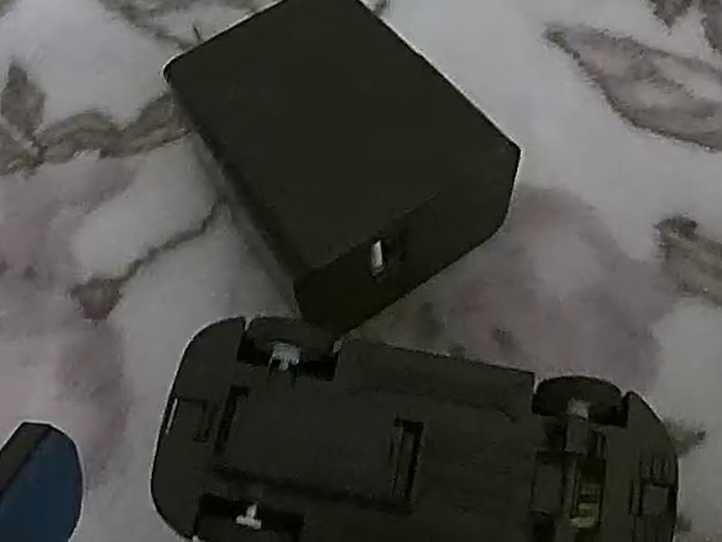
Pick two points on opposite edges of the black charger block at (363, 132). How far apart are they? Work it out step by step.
True span ≈ 4.0 cm
Edge pixels: (242, 206), (449, 80)
Span in the image = √((449 − 242)² + (206 − 80)²) = 242 px
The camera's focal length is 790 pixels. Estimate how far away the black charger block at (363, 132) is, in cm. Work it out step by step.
Distance = focal length × true span / span in the image = 790 × 4.0 / 242 = 13.1 cm
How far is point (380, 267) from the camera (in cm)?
12.6
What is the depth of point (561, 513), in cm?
10.5
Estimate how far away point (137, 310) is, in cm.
14.0
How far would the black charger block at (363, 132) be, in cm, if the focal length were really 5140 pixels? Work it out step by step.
Distance = focal length × true span / span in the image = 5140 × 4.0 / 242 = 85.0 cm
